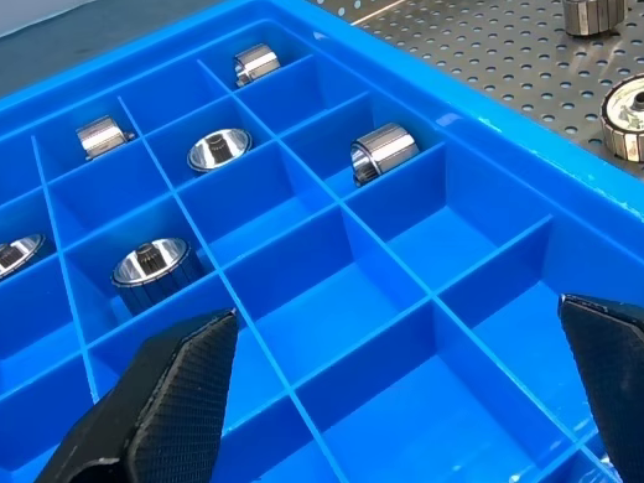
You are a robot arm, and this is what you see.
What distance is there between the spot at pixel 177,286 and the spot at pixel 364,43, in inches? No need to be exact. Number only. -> 6
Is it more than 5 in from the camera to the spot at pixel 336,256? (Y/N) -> Y
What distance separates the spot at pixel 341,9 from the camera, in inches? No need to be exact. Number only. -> 17
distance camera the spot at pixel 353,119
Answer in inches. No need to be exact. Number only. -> 9
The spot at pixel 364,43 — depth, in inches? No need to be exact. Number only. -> 9
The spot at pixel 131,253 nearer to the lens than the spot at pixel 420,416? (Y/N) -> N
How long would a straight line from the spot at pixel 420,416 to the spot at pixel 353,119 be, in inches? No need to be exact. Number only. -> 6
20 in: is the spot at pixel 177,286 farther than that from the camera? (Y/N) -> N
